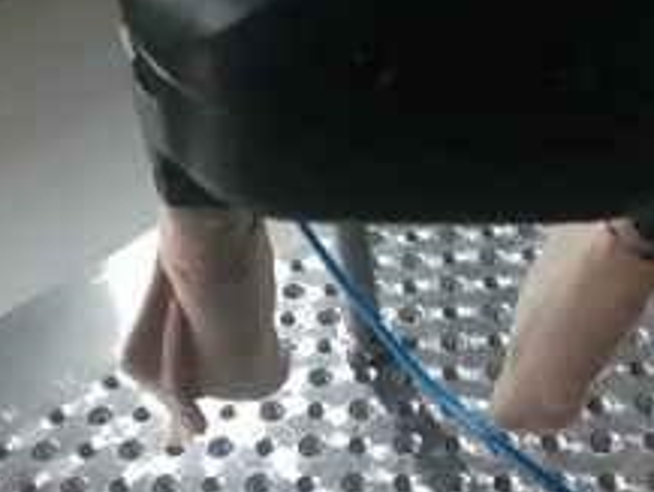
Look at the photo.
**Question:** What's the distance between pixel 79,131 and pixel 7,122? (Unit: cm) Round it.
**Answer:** 18 cm

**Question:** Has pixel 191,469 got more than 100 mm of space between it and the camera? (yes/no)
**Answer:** yes

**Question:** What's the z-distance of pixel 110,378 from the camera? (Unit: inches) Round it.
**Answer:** 12 in

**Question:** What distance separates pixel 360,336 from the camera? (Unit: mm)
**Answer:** 293 mm

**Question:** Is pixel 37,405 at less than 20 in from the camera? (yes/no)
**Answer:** yes

